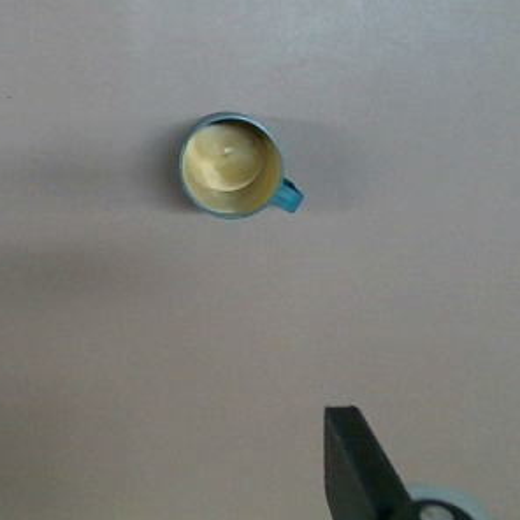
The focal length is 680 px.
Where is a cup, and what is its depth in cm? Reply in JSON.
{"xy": [232, 167], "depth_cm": 60.9}
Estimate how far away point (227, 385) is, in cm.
66.3
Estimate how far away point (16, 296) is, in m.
0.66
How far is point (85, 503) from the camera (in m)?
0.69
